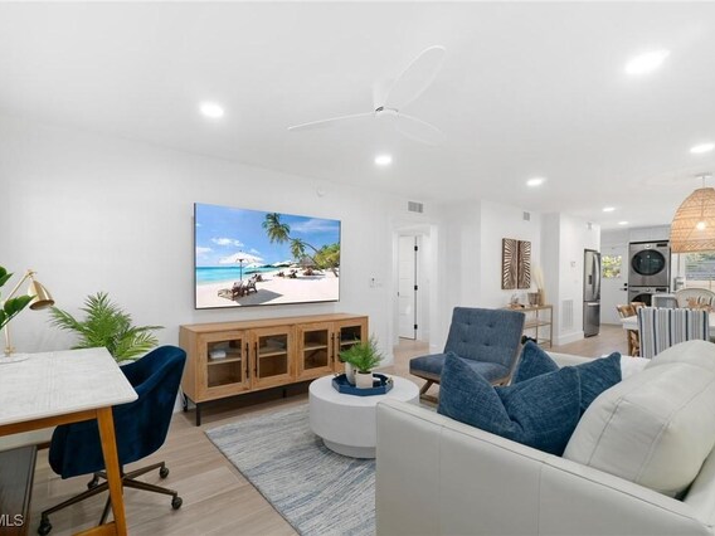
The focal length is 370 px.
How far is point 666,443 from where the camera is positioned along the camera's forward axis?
36.1 inches

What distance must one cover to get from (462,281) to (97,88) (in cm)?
499

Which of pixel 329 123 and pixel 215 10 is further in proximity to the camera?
pixel 329 123

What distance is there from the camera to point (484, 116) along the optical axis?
2.71m

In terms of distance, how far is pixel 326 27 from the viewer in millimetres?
1707

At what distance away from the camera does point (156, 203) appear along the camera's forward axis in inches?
128

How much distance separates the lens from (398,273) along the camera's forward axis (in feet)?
23.3

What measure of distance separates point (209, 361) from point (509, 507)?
2726mm

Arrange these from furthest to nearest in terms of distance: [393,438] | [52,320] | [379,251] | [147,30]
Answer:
[379,251]
[52,320]
[147,30]
[393,438]

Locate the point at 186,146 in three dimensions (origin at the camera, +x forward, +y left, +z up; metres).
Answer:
(3.25, 1.53, 1.09)

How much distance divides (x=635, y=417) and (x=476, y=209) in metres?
5.00

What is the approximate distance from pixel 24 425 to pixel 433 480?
4.69 ft

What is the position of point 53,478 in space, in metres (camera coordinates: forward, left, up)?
(2.21, 1.89, -1.31)

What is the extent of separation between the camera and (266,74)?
2.10 m

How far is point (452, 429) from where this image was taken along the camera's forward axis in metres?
1.21

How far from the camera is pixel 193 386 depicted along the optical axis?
3.09m

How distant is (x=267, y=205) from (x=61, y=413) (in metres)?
2.96

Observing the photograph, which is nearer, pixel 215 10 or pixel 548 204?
pixel 215 10

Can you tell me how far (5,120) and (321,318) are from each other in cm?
304

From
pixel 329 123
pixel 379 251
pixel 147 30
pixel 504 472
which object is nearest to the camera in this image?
pixel 504 472

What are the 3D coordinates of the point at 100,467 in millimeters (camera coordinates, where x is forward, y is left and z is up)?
(1649, 1186, -918)

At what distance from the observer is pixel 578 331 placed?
7366mm

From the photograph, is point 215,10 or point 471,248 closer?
point 215,10
